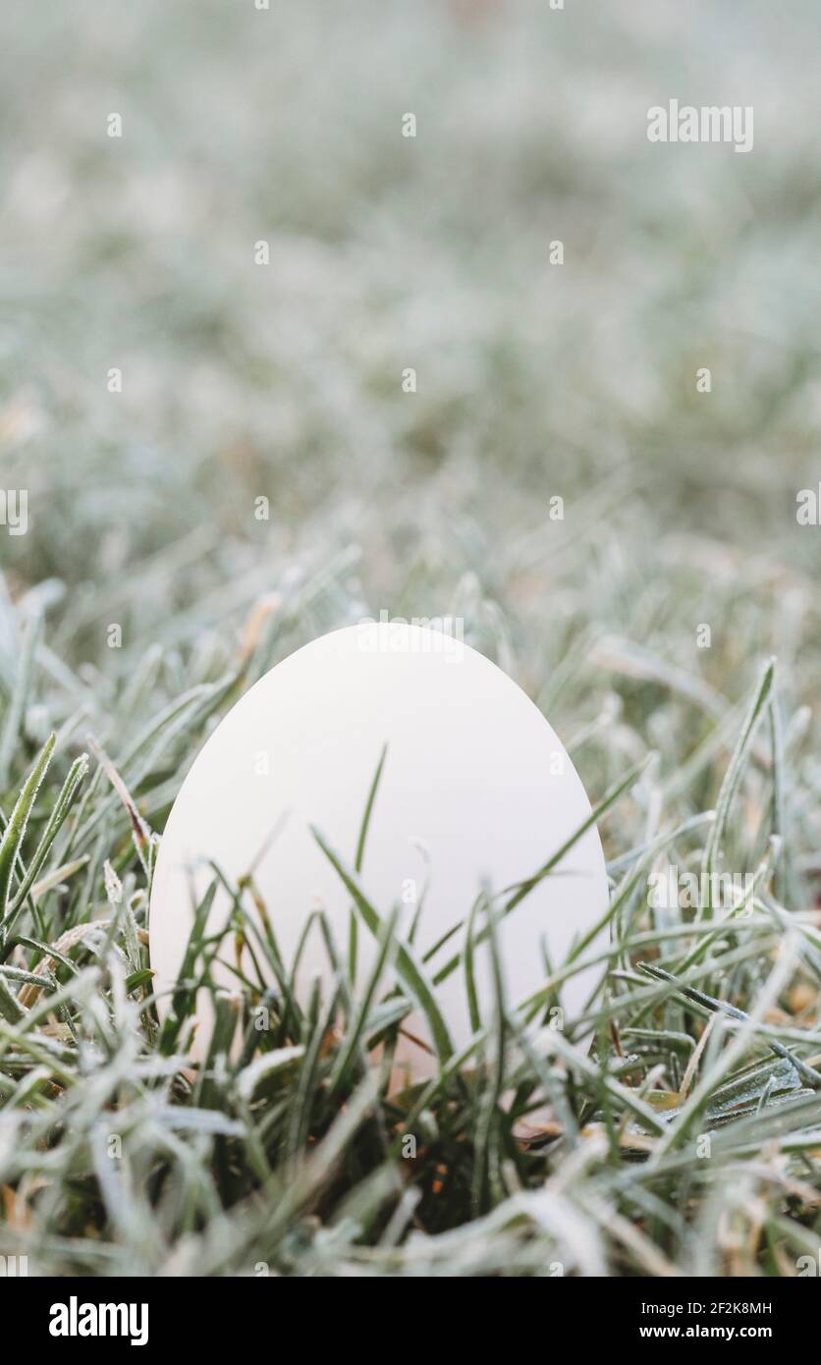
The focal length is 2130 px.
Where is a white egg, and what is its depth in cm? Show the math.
Pixel: (416, 828)
Edges: (179, 794), (597, 844)
Apparent size = √((597 − 179)² + (844 − 794)²) = 421 px
Physical size ≈ 4.1 cm
Distance = focal length × physical size ÷ apparent size = 2130 × 4.1 ÷ 421 = 20.7 cm
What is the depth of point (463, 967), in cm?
20.6
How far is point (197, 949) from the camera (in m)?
0.205
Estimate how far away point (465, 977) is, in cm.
20.5
